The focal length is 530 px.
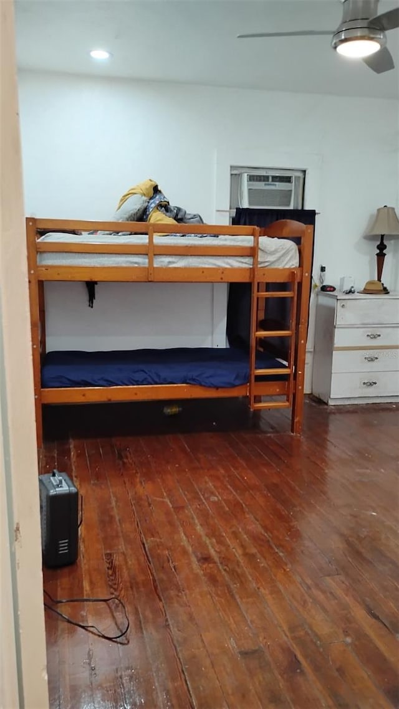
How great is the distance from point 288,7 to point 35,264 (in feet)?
6.24

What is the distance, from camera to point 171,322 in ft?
14.1

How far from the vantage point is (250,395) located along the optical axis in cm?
343

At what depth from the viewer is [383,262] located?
15.0 ft

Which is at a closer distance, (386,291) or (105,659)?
(105,659)

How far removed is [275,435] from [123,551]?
1682mm

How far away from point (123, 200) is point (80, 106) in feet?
2.61

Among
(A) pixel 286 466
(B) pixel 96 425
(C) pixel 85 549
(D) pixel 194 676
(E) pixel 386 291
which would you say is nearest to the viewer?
(D) pixel 194 676

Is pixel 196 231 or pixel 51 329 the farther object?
pixel 51 329

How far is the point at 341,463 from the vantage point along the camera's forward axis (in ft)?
10.2

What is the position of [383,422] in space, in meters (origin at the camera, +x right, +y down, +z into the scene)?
(1.36, 0.50, 3.90)

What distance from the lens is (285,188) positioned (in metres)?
4.36

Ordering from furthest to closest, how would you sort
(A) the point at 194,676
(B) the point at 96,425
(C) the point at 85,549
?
(B) the point at 96,425 → (C) the point at 85,549 → (A) the point at 194,676

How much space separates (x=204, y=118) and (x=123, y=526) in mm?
3154

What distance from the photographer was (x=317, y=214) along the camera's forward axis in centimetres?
441

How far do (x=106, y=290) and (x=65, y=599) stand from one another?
2652 millimetres

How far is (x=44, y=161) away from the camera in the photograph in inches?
153

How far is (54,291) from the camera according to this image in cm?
403

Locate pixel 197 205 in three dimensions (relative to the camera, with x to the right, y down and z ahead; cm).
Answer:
(-1, -118, 418)

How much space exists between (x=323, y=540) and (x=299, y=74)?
316cm

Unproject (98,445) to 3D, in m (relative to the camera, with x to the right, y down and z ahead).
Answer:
(-0.64, 0.57, 3.31)

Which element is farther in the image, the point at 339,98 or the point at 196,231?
the point at 339,98

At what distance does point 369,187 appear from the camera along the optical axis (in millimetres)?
4516
